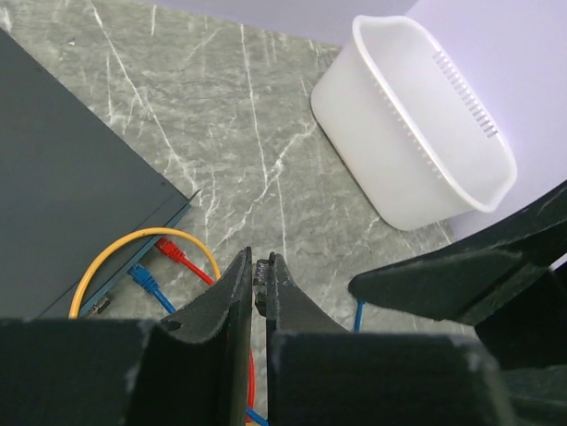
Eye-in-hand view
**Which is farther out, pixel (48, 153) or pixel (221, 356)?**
pixel (48, 153)

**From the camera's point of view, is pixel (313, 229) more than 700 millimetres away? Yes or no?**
no

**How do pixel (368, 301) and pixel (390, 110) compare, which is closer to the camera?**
pixel (368, 301)

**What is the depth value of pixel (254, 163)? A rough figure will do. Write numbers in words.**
four hundred ninety-five millimetres

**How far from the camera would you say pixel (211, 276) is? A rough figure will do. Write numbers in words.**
three hundred ninety-one millimetres

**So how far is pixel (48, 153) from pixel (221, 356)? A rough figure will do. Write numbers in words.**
three hundred thirty-five millimetres

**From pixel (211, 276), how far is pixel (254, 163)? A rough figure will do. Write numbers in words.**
one hundred seventy-seven millimetres

